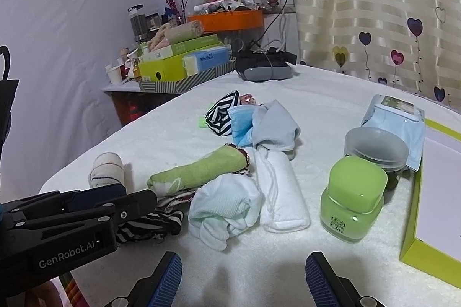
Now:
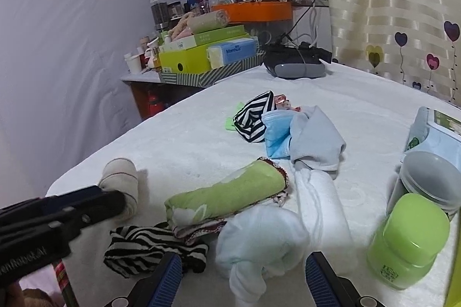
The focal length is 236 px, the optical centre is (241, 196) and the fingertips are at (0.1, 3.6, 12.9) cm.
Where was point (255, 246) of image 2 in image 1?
[219, 204]
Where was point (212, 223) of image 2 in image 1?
[186, 194]
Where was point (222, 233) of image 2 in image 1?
[193, 200]
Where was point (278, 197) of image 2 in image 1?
[242, 174]
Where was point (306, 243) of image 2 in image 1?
[260, 200]
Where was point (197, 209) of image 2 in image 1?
[172, 181]
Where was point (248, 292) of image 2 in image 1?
[216, 238]
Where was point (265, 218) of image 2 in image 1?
[226, 182]
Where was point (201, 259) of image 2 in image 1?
[177, 221]
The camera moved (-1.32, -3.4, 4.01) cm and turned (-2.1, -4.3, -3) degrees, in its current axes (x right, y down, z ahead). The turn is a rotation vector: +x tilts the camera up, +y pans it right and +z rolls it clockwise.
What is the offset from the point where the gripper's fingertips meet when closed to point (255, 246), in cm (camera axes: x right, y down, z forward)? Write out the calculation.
Match in image 1: (219, 204)
Lens distortion: small
With the camera's turn undone = (219, 204) rotated by (2.1, 4.3, 3) degrees = (237, 195)
Disparity in y = 195 - 246 = -51 px
Pixels from centre = 195 - 196 = -1 px
Depth = (focal length * move down - pixels from centre * move ahead) / disparity = (236 * (-3.4) - (-1) * 4.01) / (-51) = (-802.4 - (-4.01)) / (-51) = -798.39 / (-51) = 15.7 cm
Right of the camera = (x - centre x) * depth / focal length = (255 - 241) * 15.7 / 236 = 0.9 cm
Down from the camera = (y - centre y) * depth / focal length = (246 - 196) * 15.7 / 236 = 3.3 cm
From the fingertips = (right, down, depth) - fingertips = (0.9, 3.3, 15.7) - (0.1, 3.6, 12.9) = (0.8, -0.3, 2.8) cm
Between the fingers? no
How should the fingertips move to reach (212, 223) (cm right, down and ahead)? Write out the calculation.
Match in image 1: (186, 194)
Lens distortion: small
With the camera's turn undone = (186, 194) rotated by (2.1, 4.3, 3) degrees = (205, 183)
Disparity in y = 183 - 223 = -40 px
Pixels from centre = 183 - 196 = -13 px
Depth = (focal length * move down - pixels from centre * move ahead) / disparity = (236 * (-3.4) - (-13) * 4.01) / (-40) = (-802.4 - (-52.13)) / (-40) = -750.27 / (-40) = 18.8 cm
Right of the camera = (x - centre x) * depth / focal length = (212 - 241) * 18.8 / 236 = -2.3 cm
Down from the camera = (y - centre y) * depth / focal length = (223 - 196) * 18.8 / 236 = 2.2 cm
From the fingertips = (right, down, depth) - fingertips = (-2.3, 2.2, 18.8) - (0.1, 3.6, 12.9) = (-2.4, -1.4, 5.9) cm
Between the fingers? no
